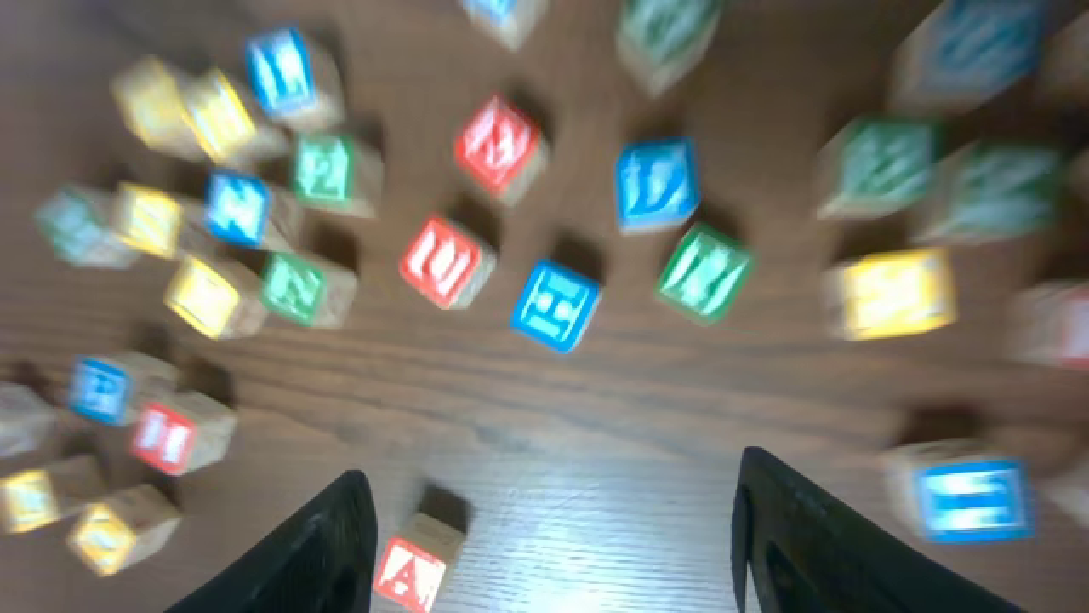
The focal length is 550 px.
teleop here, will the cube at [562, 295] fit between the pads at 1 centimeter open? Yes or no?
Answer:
No.
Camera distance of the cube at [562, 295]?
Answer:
24.3 centimeters.
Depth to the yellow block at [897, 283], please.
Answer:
21.6 centimeters.
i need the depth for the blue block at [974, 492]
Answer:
21.2 centimeters.
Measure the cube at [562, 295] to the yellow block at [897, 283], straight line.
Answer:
13.4 centimeters.
